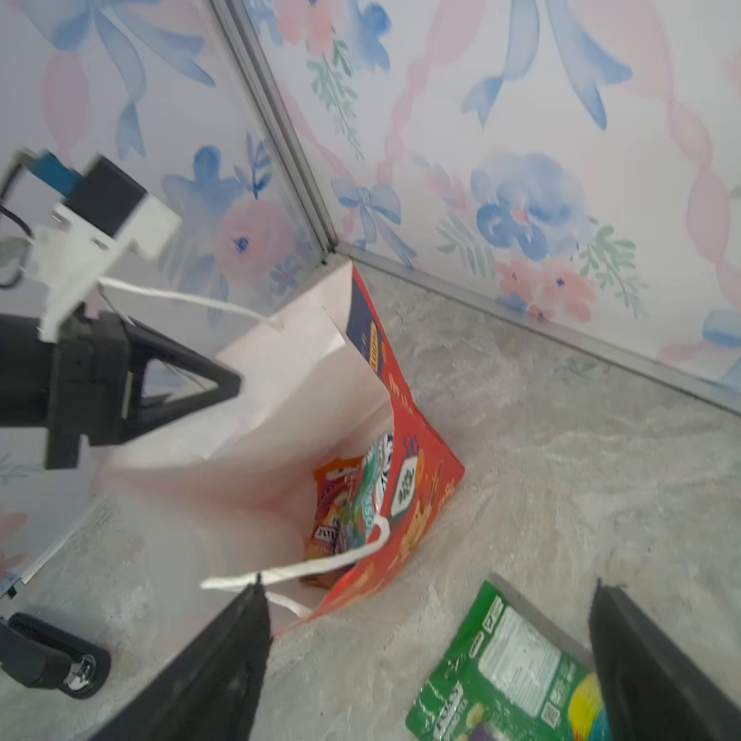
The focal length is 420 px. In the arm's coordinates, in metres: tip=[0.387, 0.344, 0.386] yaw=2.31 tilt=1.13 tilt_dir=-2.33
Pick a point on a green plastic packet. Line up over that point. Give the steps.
Green plastic packet: at (506, 688)
Spot straight below the gripper: (486, 683)
Gap right in the image ≈ 0.017 m
Gap up in the image ≈ -0.003 m
Image right, in the arm's axes = (cos(yaw), sin(yaw)) = (cos(2.31), sin(2.31)) = (-0.674, 0.739)
Image up, in the arm's axes = (-sin(yaw), cos(yaw)) = (-0.739, -0.674)
Move = gap right · image right + gap up · image up = 0.017 · (-0.674, 0.739) + (-0.003) · (-0.739, -0.674) = (-0.009, 0.015) m
New position = tip + move = (0.387, 0.344) + (-0.009, 0.015) = (0.378, 0.359) m
Length of the move = √((-0.009)² + 0.015²) = 0.017 m
Already lined up (within 0.02 m)? 0.017 < 0.02, so yes
